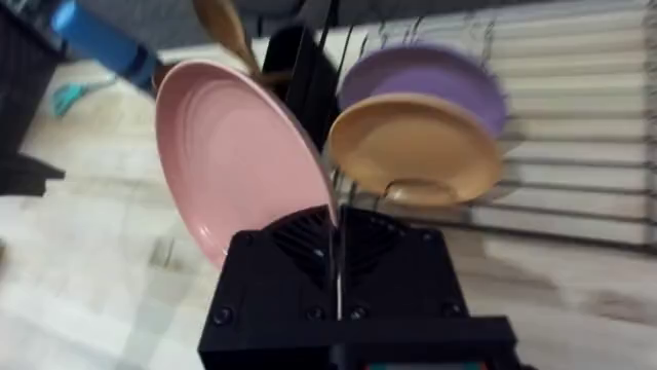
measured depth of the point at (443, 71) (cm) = 36.0
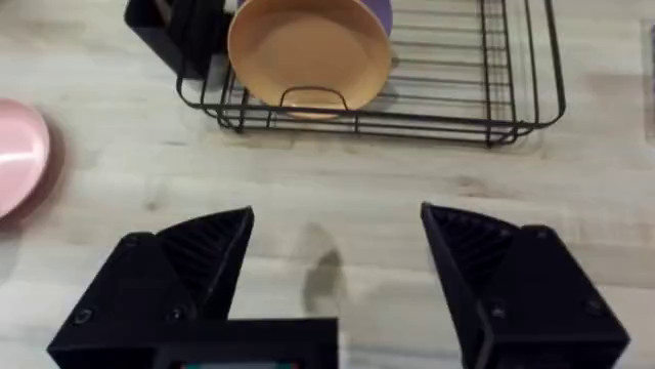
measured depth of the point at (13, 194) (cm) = 46.1
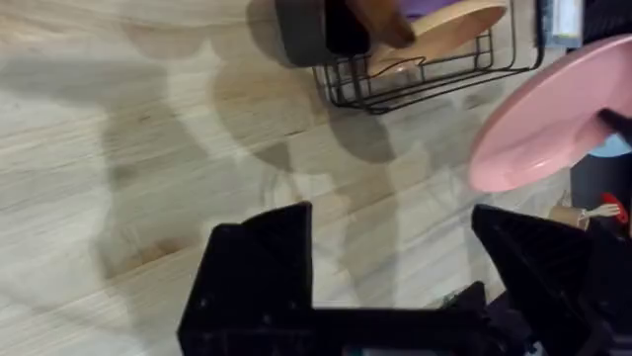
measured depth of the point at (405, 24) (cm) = 23.1
